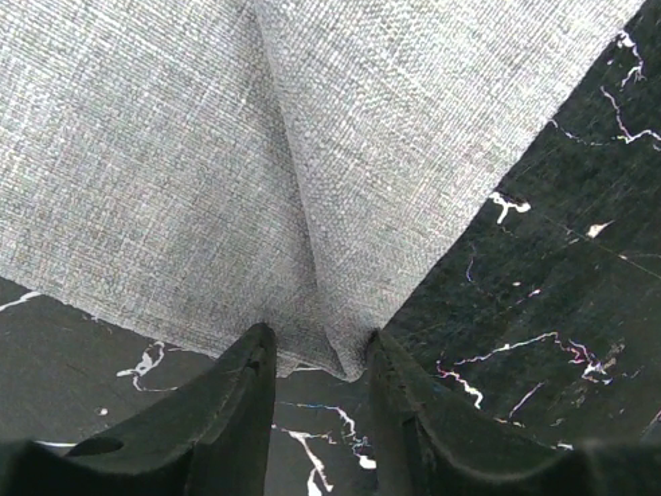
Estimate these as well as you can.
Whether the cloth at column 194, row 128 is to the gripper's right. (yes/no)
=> No.
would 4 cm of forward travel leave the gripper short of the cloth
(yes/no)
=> No.
